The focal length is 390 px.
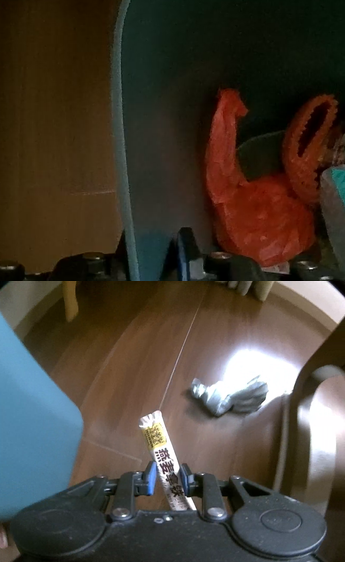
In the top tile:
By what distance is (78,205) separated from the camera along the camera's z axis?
0.409 meters

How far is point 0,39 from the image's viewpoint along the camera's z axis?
1.613 ft

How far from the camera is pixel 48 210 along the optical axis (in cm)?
41.7

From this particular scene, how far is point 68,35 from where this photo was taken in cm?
46.1

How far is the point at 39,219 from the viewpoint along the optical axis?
0.418 metres

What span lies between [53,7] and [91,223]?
11.03 inches

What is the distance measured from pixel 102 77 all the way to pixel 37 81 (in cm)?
8.7

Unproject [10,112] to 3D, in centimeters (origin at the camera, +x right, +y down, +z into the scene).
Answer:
(-19.8, -3.3, 45.8)

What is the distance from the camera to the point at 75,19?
46.5cm

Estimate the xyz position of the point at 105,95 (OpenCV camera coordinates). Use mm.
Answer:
(-73, -49, 429)

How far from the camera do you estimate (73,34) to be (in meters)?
0.460

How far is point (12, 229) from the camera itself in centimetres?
42.5

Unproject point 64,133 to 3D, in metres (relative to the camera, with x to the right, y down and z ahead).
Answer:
(-0.120, -0.008, 0.431)

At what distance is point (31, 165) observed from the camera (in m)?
0.434

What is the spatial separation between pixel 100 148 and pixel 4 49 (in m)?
0.207
